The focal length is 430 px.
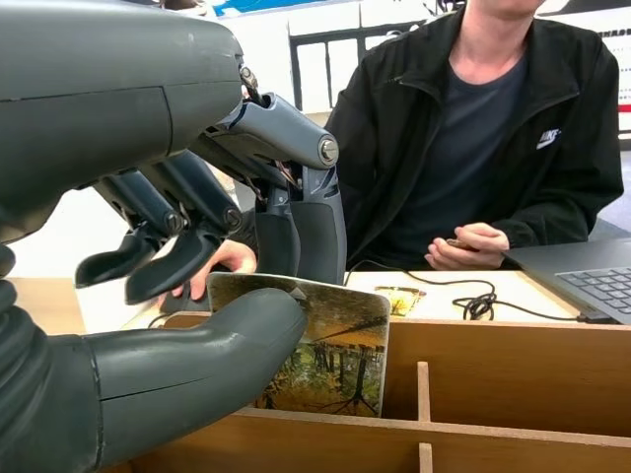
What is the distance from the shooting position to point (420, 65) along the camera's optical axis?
74.6 cm

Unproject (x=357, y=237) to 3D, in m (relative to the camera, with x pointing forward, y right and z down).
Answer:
(0.859, 0.083, 0.003)

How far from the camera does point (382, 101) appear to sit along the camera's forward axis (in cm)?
76.1

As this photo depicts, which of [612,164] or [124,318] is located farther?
[612,164]

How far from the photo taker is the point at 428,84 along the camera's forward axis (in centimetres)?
73.6

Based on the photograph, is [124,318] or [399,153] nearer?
[124,318]

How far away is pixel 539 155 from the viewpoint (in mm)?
745

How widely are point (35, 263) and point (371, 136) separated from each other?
0.62 m

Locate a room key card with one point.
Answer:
(331, 346)

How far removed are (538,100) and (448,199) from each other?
0.714 ft

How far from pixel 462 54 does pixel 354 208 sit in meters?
0.33

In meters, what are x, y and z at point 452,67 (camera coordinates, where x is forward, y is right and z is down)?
(0.754, 0.239, -0.296)

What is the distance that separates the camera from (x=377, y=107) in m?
0.77

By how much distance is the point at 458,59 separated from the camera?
0.75m

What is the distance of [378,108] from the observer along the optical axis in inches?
30.21

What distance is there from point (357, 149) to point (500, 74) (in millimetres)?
273

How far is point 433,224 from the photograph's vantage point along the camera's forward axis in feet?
2.71
